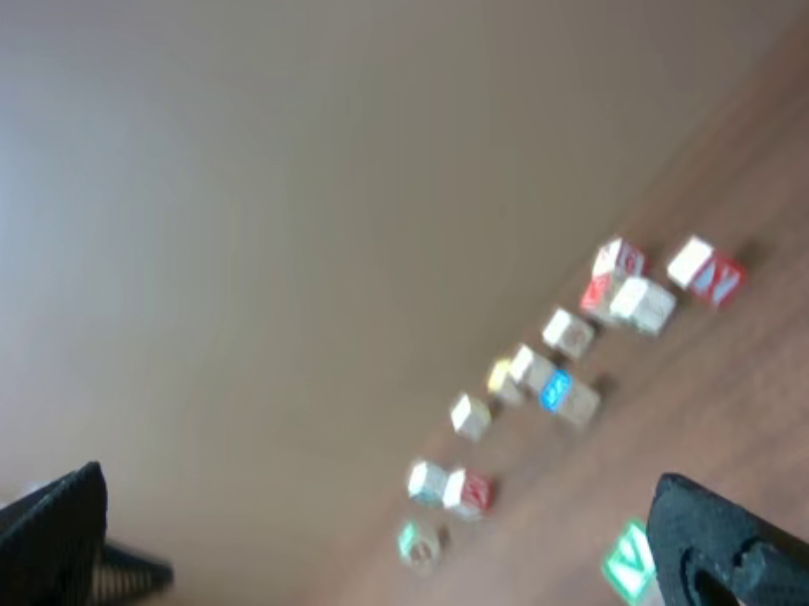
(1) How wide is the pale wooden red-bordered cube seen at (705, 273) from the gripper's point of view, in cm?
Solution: 3 centimetres
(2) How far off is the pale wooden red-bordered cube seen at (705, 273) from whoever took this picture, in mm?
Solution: 373 millimetres
